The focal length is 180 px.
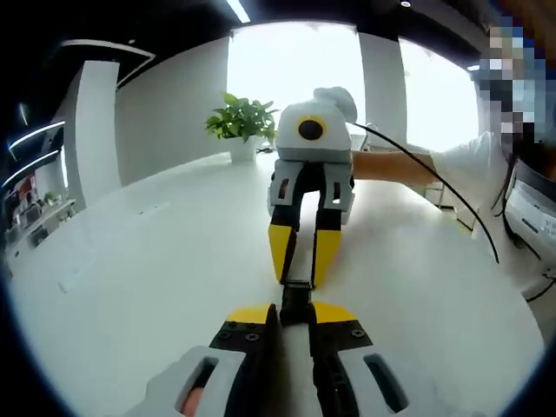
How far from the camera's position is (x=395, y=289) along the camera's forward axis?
0.432 feet

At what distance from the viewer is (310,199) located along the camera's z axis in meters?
0.335

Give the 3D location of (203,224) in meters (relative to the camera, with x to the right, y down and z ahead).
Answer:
(-0.122, 0.009, 0.254)

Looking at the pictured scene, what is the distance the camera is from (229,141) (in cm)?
80.2

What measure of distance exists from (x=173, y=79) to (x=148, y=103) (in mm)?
581

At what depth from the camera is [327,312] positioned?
0.287ft

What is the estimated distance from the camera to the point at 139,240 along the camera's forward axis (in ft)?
0.695

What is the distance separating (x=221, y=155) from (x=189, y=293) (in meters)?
1.262

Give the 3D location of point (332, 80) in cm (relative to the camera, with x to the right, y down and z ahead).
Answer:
(56.5, -169.4, 174.3)

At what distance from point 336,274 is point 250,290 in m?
0.077

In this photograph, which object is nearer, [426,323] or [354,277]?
[426,323]

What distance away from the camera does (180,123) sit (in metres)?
2.045

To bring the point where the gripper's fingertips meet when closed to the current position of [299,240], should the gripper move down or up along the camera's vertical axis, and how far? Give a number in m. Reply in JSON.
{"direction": "up", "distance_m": 0.025}

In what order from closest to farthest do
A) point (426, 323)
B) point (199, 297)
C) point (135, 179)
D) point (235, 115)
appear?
point (426, 323) < point (199, 297) < point (235, 115) < point (135, 179)

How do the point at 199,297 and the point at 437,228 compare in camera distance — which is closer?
the point at 199,297

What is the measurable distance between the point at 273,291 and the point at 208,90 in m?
2.644

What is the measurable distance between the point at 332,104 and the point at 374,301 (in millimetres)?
177

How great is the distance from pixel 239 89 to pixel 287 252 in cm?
248.9

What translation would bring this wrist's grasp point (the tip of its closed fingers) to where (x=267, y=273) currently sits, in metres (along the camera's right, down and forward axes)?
(-0.015, 0.000, 0.039)

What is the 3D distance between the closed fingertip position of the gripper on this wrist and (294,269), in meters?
0.043

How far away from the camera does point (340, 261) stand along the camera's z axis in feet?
0.575

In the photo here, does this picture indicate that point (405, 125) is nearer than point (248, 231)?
No

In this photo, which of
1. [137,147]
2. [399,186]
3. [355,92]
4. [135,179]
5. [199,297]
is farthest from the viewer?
[135,179]

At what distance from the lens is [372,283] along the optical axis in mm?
142

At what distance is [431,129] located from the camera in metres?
1.795

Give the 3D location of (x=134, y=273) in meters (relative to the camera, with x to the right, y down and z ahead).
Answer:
(-0.173, 0.062, 0.149)

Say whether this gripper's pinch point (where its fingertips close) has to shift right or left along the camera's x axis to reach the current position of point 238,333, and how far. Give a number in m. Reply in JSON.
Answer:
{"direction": "left", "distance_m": 0.019}
